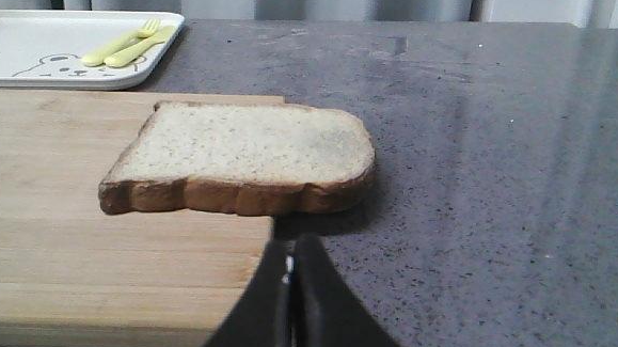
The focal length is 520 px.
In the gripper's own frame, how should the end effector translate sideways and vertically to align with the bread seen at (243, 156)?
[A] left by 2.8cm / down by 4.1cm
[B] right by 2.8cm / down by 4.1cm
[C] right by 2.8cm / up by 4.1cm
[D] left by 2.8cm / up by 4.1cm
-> A
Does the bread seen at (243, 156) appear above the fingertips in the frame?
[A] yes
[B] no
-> A
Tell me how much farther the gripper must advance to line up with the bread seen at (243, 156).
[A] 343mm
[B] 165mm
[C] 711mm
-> B
